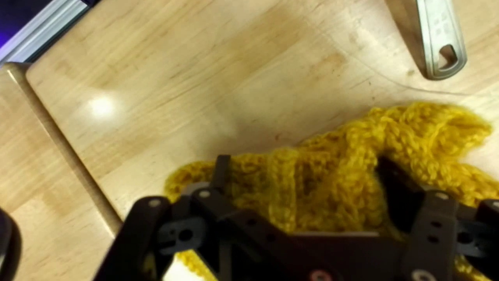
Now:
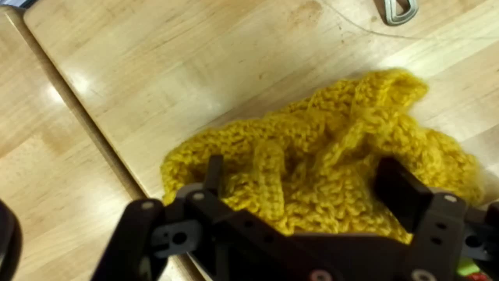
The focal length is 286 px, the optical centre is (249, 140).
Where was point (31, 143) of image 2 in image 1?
[32, 204]
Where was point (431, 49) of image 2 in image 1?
[485, 106]
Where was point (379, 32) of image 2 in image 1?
[419, 87]
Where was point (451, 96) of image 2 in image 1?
out of view
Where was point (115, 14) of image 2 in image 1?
[118, 70]
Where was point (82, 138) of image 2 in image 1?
[85, 200]
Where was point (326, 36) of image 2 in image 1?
[353, 93]
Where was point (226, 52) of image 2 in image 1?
[237, 111]
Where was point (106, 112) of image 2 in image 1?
[109, 173]
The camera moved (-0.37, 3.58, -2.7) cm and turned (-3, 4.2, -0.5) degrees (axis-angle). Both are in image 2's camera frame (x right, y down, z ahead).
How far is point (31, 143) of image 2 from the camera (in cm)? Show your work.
Same point in image 1: (32, 204)
Lens distortion: small
Without the rotation = (32, 204) rotated by (3, -4.2, 0.5) degrees = (-1, 190)
Disparity in y = 190 - 143 = 47 px
Pixels from centre = 190 - 140 = 50 px
Depth = (focal length × move down - pixels from centre × move ahead) / disparity = (286 × 3.58 - 50 × (-2.7)) / 47 = (1023.88 - (-135)) / 47 = 1158.88 / 47 = 24.7 cm
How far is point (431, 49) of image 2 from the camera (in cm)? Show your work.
Same point in image 1: (485, 106)
Lens distortion: small
Without the rotation = (485, 106) rotated by (3, -4.2, 0.5) degrees = (454, 95)
Disparity in y = 95 - 49 = 46 px
Pixels from centre = 95 - 140 = -45 px
Depth = (focal length × move down - pixels from centre × move ahead) / disparity = (286 × 3.58 - (-45) × (-2.7)) / 46 = (1023.88 - 121.5) / 46 = 902.38 / 46 = 19.6 cm
